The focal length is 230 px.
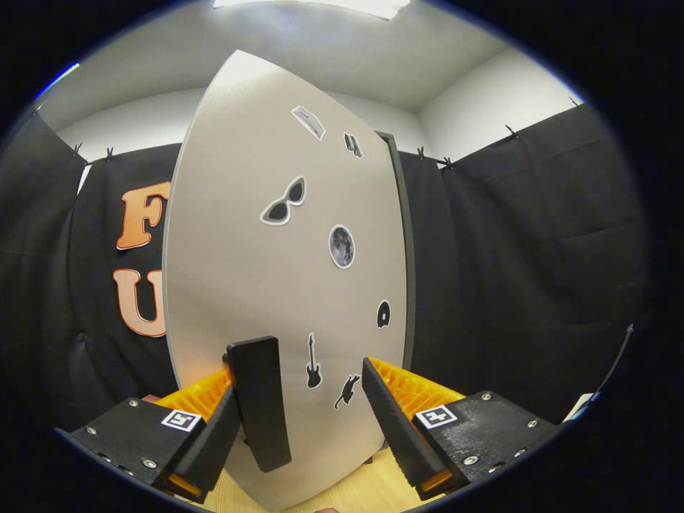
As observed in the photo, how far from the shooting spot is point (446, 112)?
1396mm

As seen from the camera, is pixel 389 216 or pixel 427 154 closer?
pixel 389 216

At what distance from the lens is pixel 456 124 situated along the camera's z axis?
52.78 inches

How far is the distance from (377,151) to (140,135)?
1.49 metres

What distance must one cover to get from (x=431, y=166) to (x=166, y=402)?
1.35 metres

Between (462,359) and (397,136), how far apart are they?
5.658ft

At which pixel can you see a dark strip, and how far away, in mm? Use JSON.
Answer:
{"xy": [408, 249], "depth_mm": 362}

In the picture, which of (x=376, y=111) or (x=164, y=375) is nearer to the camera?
(x=164, y=375)

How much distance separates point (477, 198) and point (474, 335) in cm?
73.0

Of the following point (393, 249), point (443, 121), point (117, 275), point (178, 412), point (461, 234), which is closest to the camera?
point (178, 412)

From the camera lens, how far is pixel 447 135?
1.46m

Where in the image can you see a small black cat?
(348,392)

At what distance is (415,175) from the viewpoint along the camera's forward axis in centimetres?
105.7

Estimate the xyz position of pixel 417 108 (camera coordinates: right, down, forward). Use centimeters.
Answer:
(76.2, -155.7, 165.7)

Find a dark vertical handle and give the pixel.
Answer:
(261, 402)

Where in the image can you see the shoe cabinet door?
(246, 271)

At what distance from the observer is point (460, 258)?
1012 mm

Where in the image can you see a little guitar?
(312, 366)

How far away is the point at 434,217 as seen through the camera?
1026 mm

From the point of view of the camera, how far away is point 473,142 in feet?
4.07

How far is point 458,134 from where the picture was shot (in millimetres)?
1351

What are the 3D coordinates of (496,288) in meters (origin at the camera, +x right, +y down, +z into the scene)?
(0.680, 0.149, 0.850)
